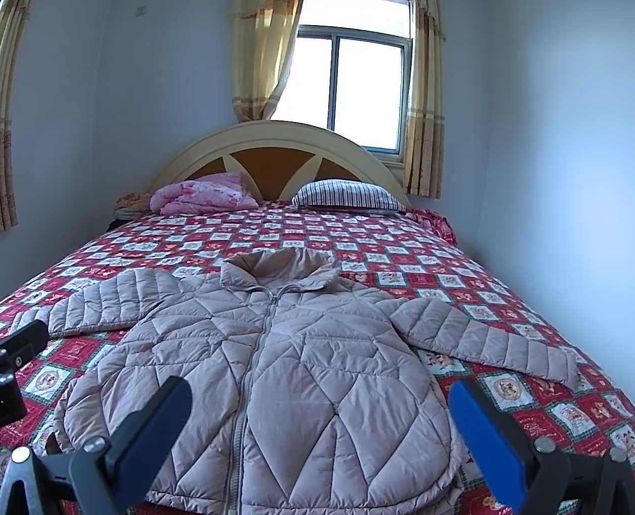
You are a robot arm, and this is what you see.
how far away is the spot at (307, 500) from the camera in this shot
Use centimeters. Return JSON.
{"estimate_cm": 13}

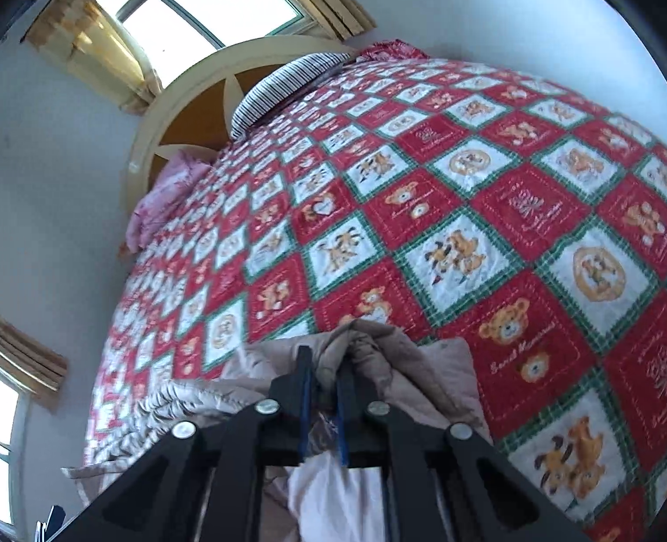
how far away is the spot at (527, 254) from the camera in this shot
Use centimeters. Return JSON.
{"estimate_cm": 17}

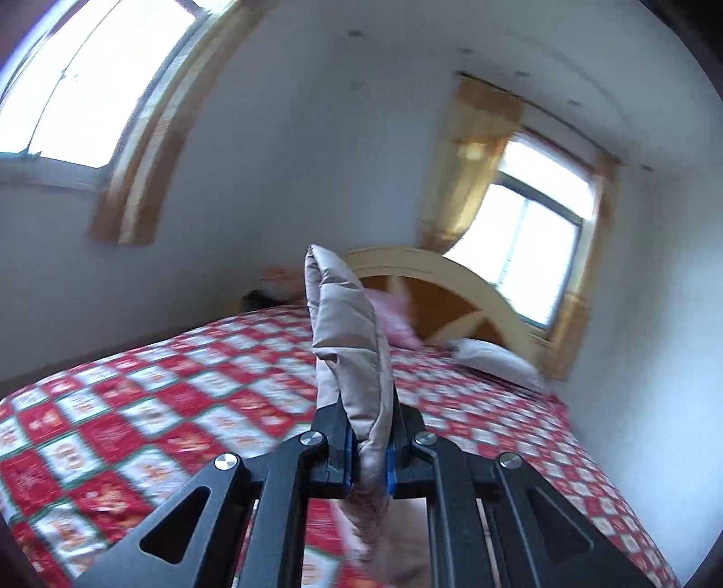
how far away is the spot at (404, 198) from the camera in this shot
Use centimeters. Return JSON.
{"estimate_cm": 163}

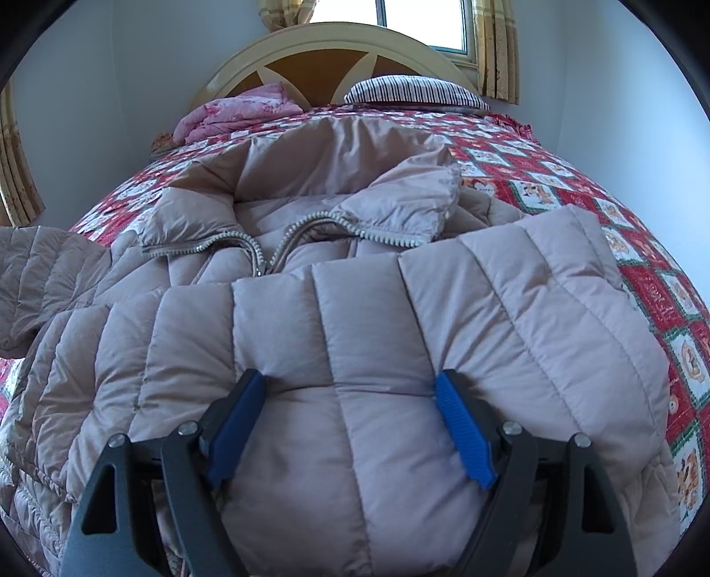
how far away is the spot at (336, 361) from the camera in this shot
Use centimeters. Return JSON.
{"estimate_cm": 10}

